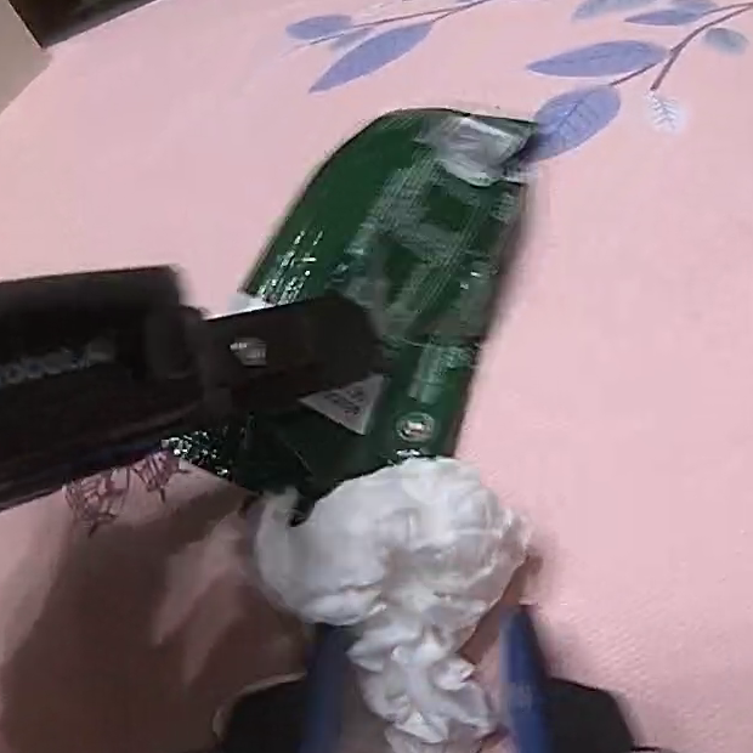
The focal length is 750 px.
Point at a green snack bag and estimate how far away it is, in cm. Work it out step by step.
Location: (403, 225)
Endpoints: (265, 250), (479, 346)
Size in pixels = √((479 − 265)² + (346 − 250)²) = 235 px
Actual size ≈ 5.4 cm
Distance = focal length × actual size / size in pixels = 750 × 5.4 / 235 = 17.2 cm
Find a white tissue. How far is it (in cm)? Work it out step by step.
Location: (403, 554)
Endpoints: (354, 479), (487, 735)
Size in pixels = √((487 − 354)² + (735 − 479)²) = 288 px
Actual size ≈ 4.8 cm
Distance = focal length × actual size / size in pixels = 750 × 4.8 / 288 = 12.5 cm
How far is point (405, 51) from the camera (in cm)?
27.2
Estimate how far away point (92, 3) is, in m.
2.393
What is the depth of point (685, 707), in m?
0.117
